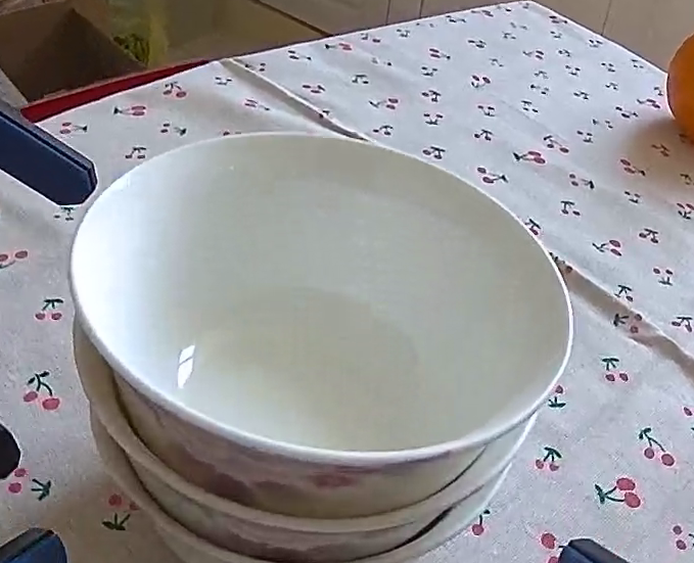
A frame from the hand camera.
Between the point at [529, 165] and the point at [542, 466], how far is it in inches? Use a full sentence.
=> The distance separating the point at [542, 466] and the point at [529, 165] is roughly 7.8 inches.
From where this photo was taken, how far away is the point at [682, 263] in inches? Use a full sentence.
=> The camera is separated from the point at [682, 263] by 13.9 inches.
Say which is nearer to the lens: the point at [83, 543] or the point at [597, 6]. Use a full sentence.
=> Of the point at [83, 543] and the point at [597, 6], nearest the camera position is the point at [83, 543].
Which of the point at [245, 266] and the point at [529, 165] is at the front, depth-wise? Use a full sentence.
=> Depth-wise, of the point at [245, 266] and the point at [529, 165], the nearer is the point at [245, 266].
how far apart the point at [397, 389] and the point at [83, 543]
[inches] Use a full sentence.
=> The distance from the point at [397, 389] to the point at [83, 543] is 4.0 inches.
